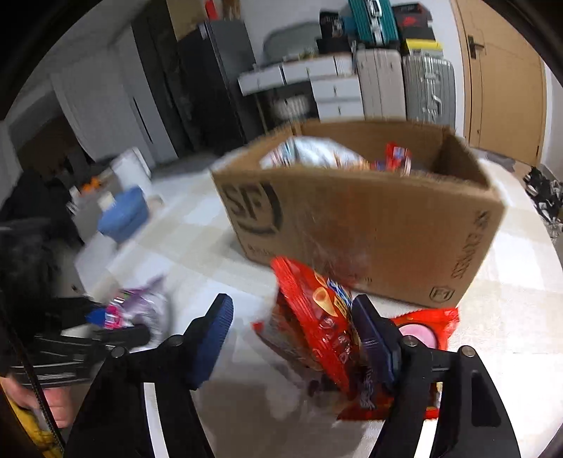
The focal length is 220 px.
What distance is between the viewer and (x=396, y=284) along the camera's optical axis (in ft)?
0.505

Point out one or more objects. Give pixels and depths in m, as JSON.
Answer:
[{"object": "open cardboard box", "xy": [369, 218], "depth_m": 0.128}, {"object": "red snack bag", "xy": [316, 316], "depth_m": 0.107}]

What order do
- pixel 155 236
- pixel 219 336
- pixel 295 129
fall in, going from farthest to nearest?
pixel 155 236 > pixel 295 129 > pixel 219 336

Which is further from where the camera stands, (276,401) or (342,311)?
(276,401)

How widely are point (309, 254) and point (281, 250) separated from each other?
0.030m

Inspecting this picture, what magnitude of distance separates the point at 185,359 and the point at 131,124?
13.733 feet

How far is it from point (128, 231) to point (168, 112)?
2852mm

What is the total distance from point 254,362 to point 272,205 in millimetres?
132

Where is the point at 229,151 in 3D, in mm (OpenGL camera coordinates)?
(-748, 1126, -2387)

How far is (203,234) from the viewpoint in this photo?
1.053ft

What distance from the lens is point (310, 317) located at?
107 millimetres

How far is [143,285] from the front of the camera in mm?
269

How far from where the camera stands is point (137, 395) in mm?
51

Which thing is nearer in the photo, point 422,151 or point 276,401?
point 276,401

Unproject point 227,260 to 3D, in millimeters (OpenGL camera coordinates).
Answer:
(-81, -20, -264)

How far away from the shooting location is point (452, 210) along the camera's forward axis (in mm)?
94

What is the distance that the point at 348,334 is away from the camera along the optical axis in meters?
0.106

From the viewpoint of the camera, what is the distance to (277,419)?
12.4 cm
